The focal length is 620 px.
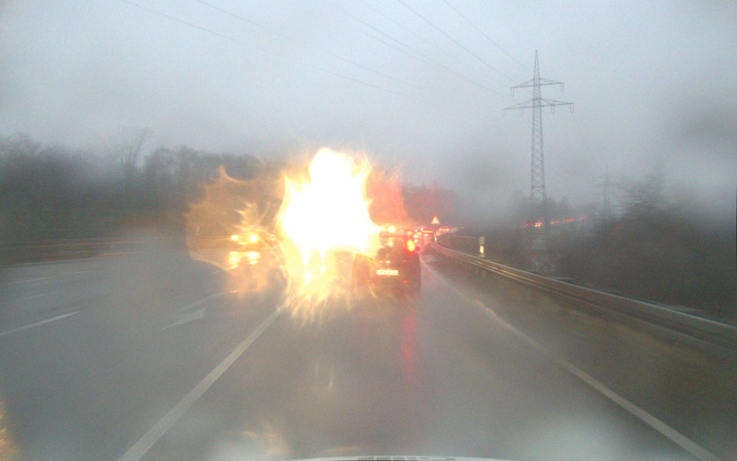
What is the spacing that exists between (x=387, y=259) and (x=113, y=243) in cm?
2099

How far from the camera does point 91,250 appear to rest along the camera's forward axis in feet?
91.8

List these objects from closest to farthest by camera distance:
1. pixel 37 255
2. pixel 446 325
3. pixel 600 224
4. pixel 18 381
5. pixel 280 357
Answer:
pixel 18 381, pixel 280 357, pixel 446 325, pixel 600 224, pixel 37 255

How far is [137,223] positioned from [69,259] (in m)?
6.81

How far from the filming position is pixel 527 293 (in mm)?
14110

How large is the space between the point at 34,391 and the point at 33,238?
2199 cm

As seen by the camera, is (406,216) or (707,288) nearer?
(707,288)

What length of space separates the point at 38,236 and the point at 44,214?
87 centimetres

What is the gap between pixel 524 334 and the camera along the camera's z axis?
915 cm

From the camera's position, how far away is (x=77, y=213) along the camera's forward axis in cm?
2757

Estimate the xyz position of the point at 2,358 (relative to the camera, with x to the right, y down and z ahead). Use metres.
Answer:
(-4.28, 1.44, 7.14)

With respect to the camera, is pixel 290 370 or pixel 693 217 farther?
pixel 693 217

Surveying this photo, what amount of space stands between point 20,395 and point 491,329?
13473mm

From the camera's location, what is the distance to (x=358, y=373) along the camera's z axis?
6.61 meters

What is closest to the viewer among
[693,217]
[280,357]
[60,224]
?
[280,357]

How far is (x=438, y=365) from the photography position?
6998 mm

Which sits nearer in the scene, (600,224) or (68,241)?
(600,224)

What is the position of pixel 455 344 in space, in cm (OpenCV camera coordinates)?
(106, 147, 814)

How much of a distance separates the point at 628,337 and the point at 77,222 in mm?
25784

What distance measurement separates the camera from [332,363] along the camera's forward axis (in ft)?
21.8

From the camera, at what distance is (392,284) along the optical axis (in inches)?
536

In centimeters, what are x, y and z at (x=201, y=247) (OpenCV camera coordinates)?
(-1074, 120, 3839)

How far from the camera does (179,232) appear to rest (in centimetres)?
3644
